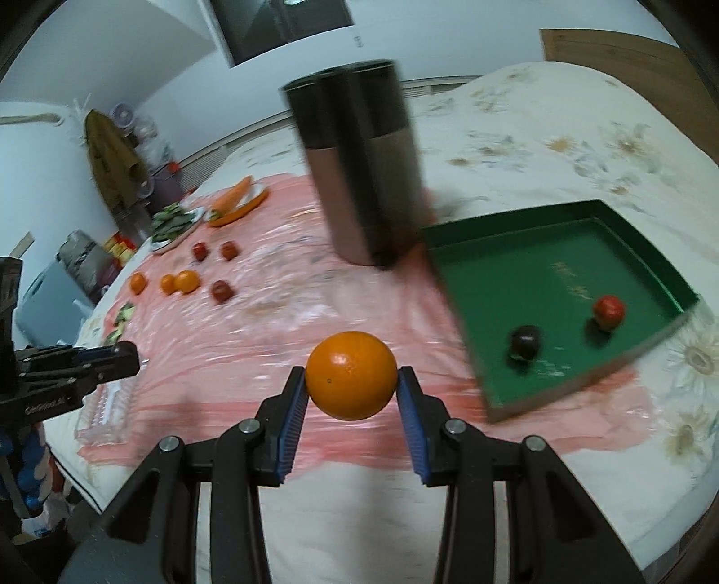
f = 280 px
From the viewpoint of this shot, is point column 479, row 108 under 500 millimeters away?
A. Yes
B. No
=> B. No
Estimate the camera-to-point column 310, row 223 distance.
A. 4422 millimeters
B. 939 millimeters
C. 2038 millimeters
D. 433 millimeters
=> D. 433 millimeters
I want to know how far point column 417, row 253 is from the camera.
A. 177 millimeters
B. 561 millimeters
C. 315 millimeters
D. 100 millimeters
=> C. 315 millimeters
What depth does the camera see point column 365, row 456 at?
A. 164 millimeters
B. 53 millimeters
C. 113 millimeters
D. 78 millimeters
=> A. 164 millimeters
